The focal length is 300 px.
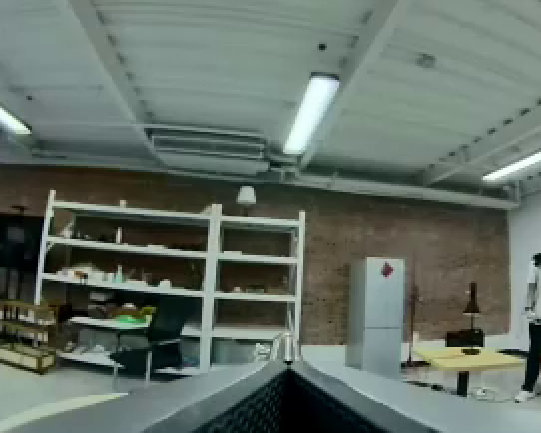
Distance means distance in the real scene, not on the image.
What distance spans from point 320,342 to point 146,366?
90.38 inches

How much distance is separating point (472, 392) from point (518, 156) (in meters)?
3.024

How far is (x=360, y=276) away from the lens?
11.639ft

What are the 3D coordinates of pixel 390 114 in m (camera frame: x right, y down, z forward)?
(1.192, -1.024, 2.796)

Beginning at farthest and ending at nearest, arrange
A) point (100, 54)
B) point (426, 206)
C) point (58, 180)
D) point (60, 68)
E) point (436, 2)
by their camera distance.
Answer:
point (426, 206)
point (58, 180)
point (60, 68)
point (100, 54)
point (436, 2)

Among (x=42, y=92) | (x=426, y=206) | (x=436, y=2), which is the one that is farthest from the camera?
(x=426, y=206)

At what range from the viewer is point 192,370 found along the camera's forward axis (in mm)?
2953

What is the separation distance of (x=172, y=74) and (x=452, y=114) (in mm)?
2677

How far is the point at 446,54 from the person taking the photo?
6.128ft

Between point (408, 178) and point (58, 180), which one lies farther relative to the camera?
point (408, 178)

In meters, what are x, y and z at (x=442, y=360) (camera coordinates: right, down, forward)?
(1.136, 0.965, 1.722)

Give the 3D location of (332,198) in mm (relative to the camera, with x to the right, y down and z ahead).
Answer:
(858, -251, 4110)

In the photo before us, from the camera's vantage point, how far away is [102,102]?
2837 millimetres

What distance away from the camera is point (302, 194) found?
4.070 metres

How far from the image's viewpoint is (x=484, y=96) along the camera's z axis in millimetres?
2252

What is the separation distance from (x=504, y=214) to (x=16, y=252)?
740.9cm

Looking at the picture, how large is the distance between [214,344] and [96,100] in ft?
9.541

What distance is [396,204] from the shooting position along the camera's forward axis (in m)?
4.221

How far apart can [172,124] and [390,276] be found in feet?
10.090

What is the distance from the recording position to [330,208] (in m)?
4.081

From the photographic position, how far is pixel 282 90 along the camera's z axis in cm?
259.2

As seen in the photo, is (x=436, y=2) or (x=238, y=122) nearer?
(x=436, y=2)
